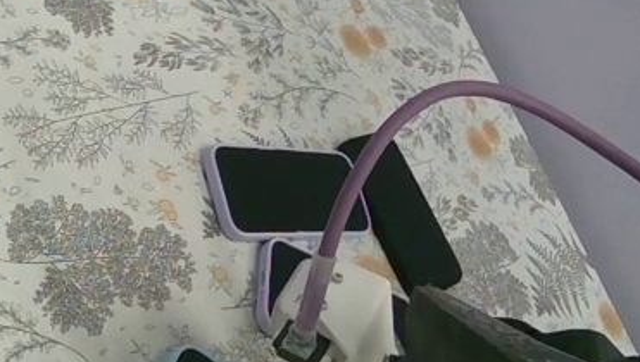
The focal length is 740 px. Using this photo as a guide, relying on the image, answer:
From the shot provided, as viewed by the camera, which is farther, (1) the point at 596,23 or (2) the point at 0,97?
(1) the point at 596,23

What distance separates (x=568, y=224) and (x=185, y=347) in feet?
1.86

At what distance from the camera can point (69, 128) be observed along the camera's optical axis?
0.47 metres

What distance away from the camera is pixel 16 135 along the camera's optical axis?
1.448 ft

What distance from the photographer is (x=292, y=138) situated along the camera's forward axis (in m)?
0.62

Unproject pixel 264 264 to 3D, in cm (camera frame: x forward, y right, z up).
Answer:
(52.9, -4.1, -6.0)

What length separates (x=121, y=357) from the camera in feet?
1.40

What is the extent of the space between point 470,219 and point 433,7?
0.939ft

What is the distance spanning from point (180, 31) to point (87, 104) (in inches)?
4.99

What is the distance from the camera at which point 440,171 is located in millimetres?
759

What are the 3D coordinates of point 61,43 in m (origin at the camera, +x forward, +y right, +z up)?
(0.500, -0.181, 0.096)

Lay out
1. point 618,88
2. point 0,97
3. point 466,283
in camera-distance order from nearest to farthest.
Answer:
1. point 0,97
2. point 466,283
3. point 618,88

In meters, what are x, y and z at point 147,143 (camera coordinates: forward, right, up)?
(0.513, -0.123, 0.026)

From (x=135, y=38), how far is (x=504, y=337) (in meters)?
0.49

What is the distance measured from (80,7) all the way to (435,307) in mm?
464

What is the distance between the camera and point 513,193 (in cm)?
83.4

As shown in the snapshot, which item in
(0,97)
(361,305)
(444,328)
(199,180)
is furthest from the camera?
(199,180)

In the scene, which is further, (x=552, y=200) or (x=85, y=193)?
(x=552, y=200)

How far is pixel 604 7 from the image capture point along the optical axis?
0.88 metres

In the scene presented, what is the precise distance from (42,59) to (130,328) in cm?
19.2

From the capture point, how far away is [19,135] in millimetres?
444

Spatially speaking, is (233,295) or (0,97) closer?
(0,97)

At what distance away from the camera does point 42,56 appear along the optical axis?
0.48 m
